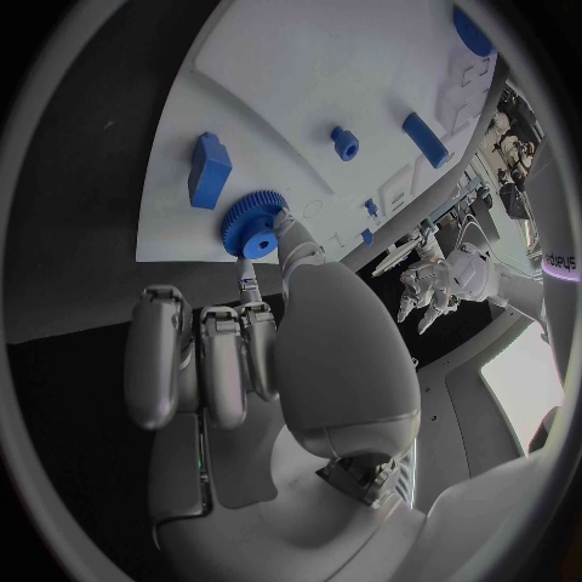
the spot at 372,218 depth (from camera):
0.26 m
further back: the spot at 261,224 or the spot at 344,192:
the spot at 344,192
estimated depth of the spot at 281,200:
0.12 m
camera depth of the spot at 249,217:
0.11 m
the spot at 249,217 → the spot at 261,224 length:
0.01 m
